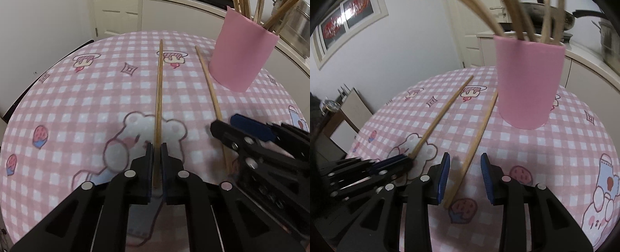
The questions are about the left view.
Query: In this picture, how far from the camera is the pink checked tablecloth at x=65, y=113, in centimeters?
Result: ~14.4 cm.
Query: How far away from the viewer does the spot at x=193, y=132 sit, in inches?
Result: ~5.7 in.
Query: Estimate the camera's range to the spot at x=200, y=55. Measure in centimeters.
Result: ~21.9 cm.
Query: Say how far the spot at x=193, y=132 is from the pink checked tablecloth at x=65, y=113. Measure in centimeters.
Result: ~15.0 cm.
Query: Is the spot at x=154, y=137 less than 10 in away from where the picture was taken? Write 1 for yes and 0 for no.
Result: 1
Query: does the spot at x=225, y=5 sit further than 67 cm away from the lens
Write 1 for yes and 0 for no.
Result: 0
